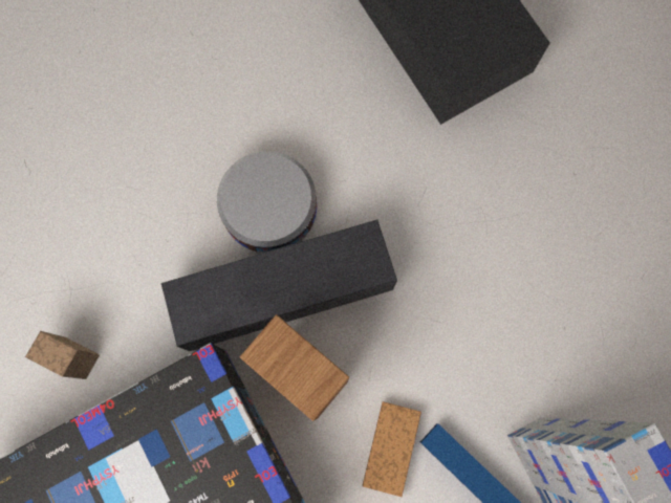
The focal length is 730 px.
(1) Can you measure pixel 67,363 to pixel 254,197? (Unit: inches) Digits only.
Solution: 7.8
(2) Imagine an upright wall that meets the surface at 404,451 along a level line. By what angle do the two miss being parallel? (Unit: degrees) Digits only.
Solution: 90
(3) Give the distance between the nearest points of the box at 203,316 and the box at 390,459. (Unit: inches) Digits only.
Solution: 3.5
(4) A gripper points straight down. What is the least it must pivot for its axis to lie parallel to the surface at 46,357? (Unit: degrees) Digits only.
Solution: 90
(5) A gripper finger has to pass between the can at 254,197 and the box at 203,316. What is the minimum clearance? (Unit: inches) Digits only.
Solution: 0.3
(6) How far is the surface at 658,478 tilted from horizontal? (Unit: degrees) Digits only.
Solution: 0
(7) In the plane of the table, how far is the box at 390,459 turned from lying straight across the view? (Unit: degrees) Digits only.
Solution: 76
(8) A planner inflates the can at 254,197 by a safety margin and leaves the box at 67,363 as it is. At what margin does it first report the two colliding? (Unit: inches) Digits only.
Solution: 5.9
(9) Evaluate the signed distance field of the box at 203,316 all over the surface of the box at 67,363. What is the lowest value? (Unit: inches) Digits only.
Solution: 2.9
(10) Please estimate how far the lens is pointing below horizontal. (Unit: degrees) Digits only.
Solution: 78
